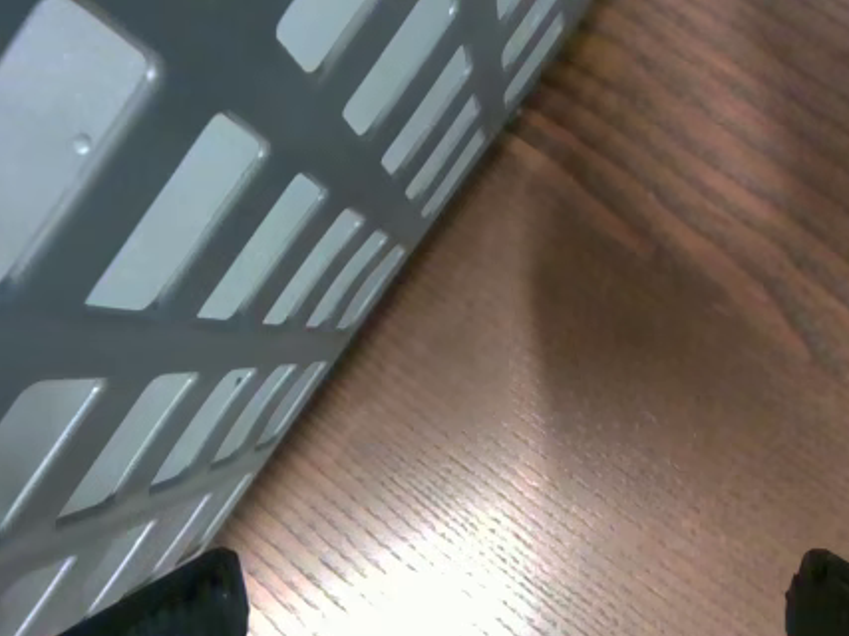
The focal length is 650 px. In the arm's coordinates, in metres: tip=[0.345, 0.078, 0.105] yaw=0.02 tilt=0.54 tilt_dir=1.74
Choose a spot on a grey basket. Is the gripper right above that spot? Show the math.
Grey basket: pixel (60, 432)
Going straight down, the gripper lands at: (543, 489)
Offset right in the picture ≈ -0.074 m
Offset up in the picture ≈ 0.021 m
Picture right, in the arm's axes = (cos(yaw), sin(yaw)) = (cos(0.02), sin(0.02)) = (1.000, 0.020)
Picture up, in the arm's axes = (-sin(yaw), cos(yaw)) = (-0.020, 1.000)
Move = offset right · picture right + offset up · picture up = -0.074 · (1.000, 0.020) + 0.021 · (-0.020, 1.000) = (-0.074, 0.020) m
Goal = tip + move = (0.345, 0.078) + (-0.074, 0.020) = (0.271, 0.098) m
Length of the move = √((-0.074)² + 0.020²) = 0.077 m
Lined up (within 0.02 m)? 0.077 ≥ 0.02, so no
